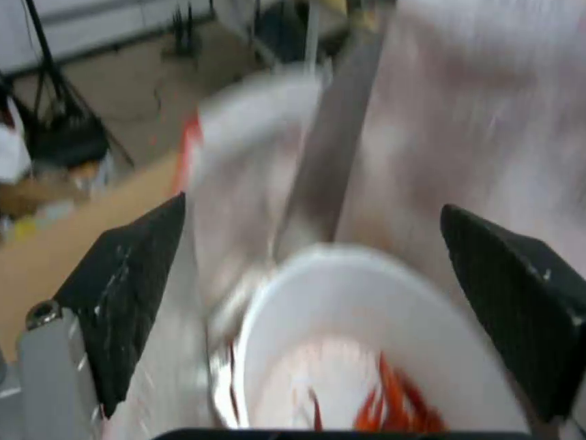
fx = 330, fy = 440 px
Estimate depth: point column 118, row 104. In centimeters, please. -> About 216.9 centimeters
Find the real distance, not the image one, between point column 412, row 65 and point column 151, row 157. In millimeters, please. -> About 1891 millimeters
